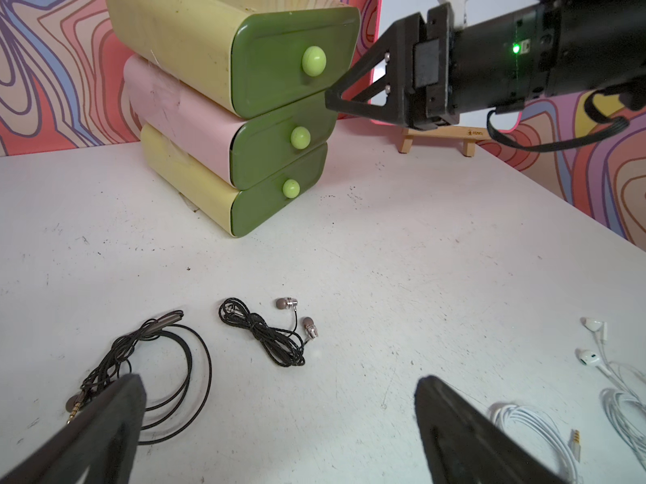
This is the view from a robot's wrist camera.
Prompt: Homework: given the wrist camera view, must the robot's hand move up or down to point directly at the top drawer at (256, 56)?
Response: It has to go up to point at the top drawer at (256, 56).

Prompt: Looking at this frame, should the TCP go left to align with the top drawer at (256, 56)? Return a boolean.
Response: True

Prompt: How far in front of the end effector tip, along its axis, is the top drawer at (256, 56)?
Response: 0.196 metres more.

